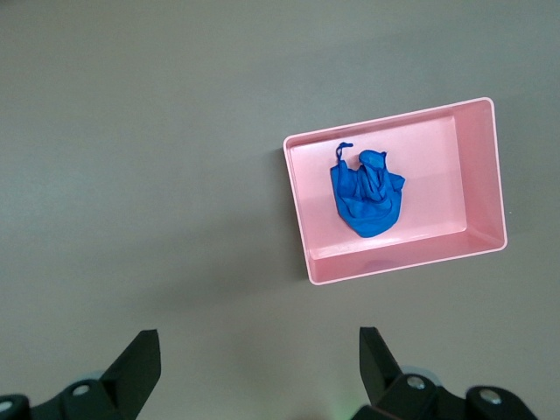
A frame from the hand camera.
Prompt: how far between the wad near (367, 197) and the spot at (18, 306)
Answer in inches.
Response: ~27.8 inches

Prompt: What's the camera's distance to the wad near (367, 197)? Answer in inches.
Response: ~23.2 inches

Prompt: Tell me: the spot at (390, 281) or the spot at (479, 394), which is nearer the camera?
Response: the spot at (479, 394)

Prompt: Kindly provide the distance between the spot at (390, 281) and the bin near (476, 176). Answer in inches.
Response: ~9.5 inches

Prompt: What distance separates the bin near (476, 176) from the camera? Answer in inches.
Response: ~22.4 inches

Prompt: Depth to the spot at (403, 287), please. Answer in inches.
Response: ~25.5 inches

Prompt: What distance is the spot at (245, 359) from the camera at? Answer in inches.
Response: ~26.5 inches

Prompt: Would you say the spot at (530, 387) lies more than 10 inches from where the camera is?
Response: yes

